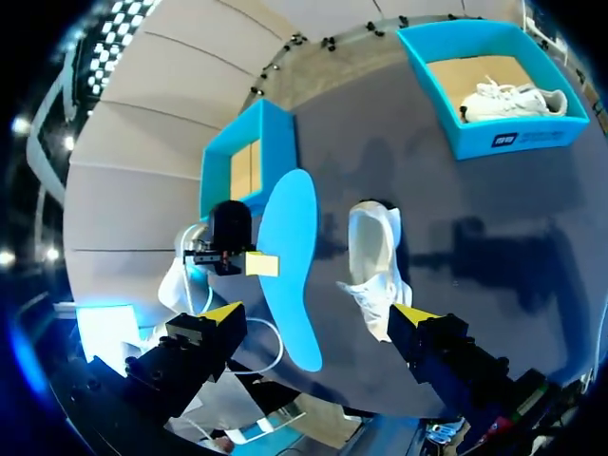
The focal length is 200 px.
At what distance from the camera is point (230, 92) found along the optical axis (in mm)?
1768

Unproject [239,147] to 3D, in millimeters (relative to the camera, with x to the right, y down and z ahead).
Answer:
(-311, -342, 703)

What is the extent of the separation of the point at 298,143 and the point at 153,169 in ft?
4.931

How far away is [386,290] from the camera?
0.309 meters

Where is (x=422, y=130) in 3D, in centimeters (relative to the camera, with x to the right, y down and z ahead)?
(23.4, -23.1, 36.2)

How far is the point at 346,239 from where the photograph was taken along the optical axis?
471mm

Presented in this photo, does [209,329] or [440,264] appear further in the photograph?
[440,264]

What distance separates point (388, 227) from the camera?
33.2 cm

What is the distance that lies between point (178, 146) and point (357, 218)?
1965mm

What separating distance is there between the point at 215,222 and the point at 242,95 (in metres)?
2.484

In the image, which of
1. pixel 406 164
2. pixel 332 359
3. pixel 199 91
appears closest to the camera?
pixel 406 164

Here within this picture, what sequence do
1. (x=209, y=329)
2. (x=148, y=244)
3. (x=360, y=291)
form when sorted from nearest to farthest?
(x=209, y=329), (x=360, y=291), (x=148, y=244)

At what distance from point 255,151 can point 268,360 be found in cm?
79.0

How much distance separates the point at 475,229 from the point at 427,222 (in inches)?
4.15

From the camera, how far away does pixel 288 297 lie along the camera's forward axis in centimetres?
21.1

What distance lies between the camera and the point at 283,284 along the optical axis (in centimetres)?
21.2

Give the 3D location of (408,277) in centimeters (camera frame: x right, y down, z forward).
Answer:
(19.0, 9.3, 38.5)

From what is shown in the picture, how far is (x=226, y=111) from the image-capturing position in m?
1.888

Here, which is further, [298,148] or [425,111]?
[298,148]

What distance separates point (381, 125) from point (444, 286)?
1.280 feet

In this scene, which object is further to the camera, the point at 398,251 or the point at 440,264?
the point at 398,251

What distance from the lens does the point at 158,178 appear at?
1255 millimetres

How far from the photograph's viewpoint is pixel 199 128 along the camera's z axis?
1.723 m
